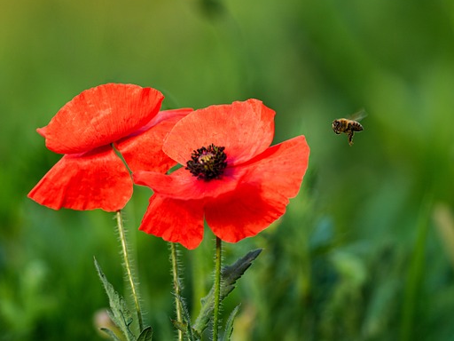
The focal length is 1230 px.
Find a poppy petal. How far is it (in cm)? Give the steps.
Location: (100, 117)
Edge pixels: (46, 138), (161, 93)
Size in the image = √((161 - 46)² + (138 - 93)²) = 123 px
True size ≈ 4.7 cm
Distance = focal length × true size / size in the image = 1230 × 4.7 / 123 = 47.0 cm
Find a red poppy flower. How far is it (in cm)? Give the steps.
Location: (223, 176)
Edge pixels: (140, 227), (303, 137)
Size in the image = √((303 - 140)² + (227 - 137)²) = 186 px
True size ≈ 6.8 cm
Distance = focal length × true size / size in the image = 1230 × 6.8 / 186 = 45.0 cm
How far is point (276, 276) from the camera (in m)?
0.672
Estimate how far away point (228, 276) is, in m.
0.461
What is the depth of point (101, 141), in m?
0.476
